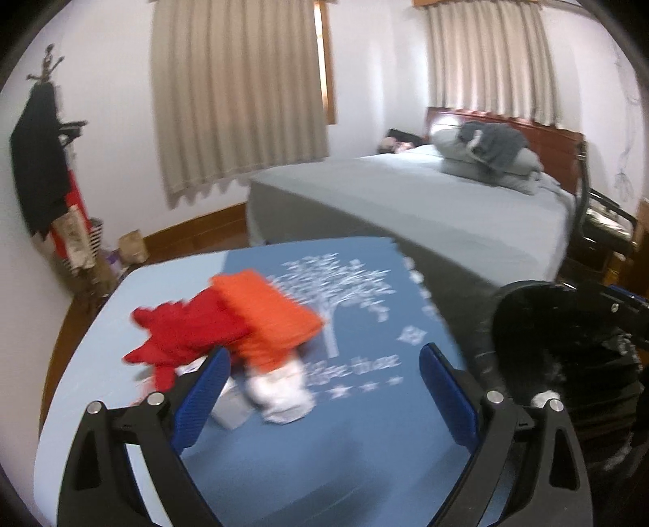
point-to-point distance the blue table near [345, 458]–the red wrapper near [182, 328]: 177 mm
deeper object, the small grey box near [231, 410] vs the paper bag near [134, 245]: the paper bag
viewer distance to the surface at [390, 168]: 1423 mm
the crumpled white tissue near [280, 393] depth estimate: 188 mm
